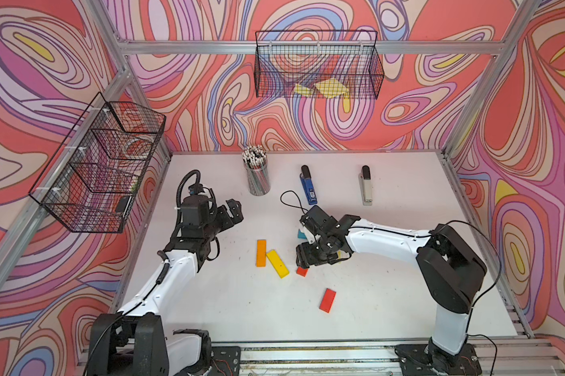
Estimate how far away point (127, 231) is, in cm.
98.7
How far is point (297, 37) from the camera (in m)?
0.923
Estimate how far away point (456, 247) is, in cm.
50.9
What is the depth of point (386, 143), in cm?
125.2
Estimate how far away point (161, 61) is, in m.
0.960
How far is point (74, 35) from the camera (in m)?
0.752
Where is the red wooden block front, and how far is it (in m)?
(325, 305), 0.838 m
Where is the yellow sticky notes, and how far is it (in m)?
(332, 88), 0.929 m
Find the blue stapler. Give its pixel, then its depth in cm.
(306, 175), 109.3 cm
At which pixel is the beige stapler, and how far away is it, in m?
(364, 177), 1.088 m
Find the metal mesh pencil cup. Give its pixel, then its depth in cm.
(255, 158), 95.7 cm
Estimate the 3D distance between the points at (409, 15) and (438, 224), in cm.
67.1
